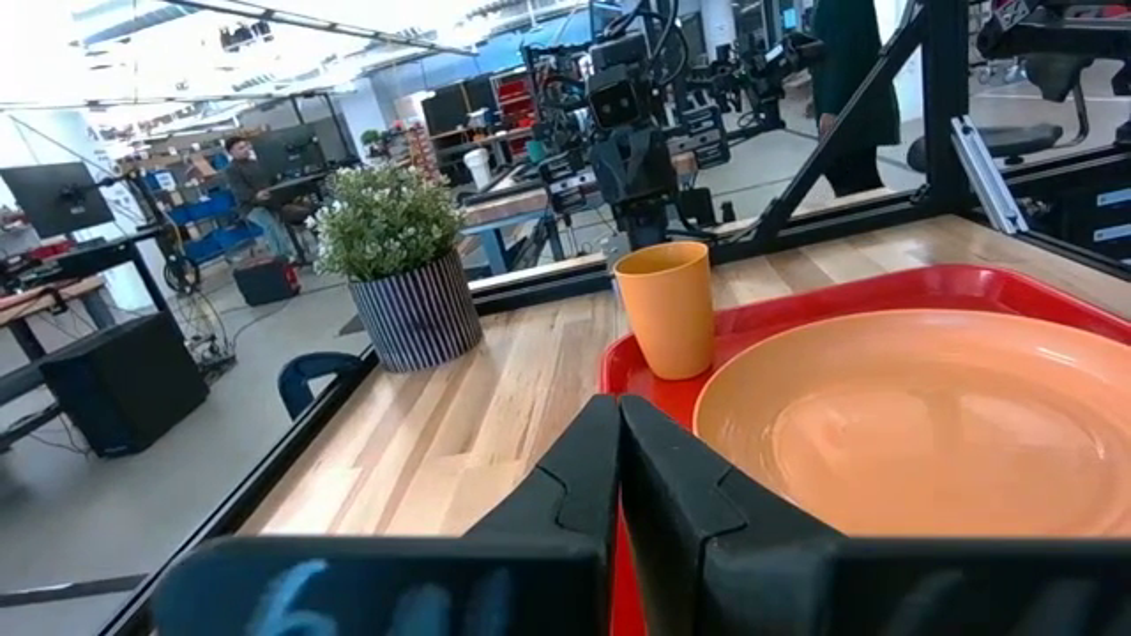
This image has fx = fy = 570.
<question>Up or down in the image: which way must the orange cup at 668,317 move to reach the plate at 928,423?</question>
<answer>down</answer>
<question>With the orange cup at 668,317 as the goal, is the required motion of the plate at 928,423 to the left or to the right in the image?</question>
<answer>left</answer>
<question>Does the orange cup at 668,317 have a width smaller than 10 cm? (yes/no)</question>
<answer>yes</answer>
